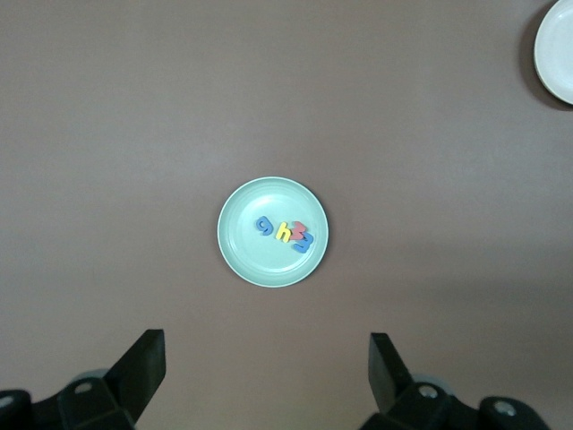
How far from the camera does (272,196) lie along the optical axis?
641 mm

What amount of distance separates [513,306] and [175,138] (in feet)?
2.311

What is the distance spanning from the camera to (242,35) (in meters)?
0.626

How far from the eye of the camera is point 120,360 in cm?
12.2

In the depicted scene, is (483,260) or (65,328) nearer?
(483,260)

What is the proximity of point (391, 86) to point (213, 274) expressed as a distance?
0.477 metres

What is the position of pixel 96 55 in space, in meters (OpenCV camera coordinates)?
(-0.359, -0.305, 0.640)

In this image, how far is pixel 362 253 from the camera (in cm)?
64.5

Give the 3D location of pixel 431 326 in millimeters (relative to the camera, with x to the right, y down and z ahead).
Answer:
(269, 203, 650)

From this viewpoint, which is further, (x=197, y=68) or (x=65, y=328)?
(x=65, y=328)

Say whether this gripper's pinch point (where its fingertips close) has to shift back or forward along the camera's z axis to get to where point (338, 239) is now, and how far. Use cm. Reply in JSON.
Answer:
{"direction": "forward", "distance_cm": 48.0}

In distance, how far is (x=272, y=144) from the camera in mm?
638

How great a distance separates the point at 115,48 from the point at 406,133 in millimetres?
558

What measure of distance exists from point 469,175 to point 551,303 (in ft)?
0.932

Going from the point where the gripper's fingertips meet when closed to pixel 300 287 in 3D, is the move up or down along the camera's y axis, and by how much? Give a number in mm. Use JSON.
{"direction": "down", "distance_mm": 66}

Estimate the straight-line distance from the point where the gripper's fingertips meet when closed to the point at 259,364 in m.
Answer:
0.555

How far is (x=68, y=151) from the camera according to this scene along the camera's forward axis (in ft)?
2.152

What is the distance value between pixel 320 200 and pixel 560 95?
44.6cm

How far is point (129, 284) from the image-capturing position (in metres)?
0.671

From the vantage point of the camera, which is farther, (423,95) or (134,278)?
(134,278)

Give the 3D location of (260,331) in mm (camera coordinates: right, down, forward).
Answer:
(-54, 217, 666)

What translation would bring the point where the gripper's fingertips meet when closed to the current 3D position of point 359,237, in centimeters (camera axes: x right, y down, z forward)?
(14.0, -2.7, 47.8)

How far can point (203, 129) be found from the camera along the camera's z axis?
64.2 cm

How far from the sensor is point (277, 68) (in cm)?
62.7

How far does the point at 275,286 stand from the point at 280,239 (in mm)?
85
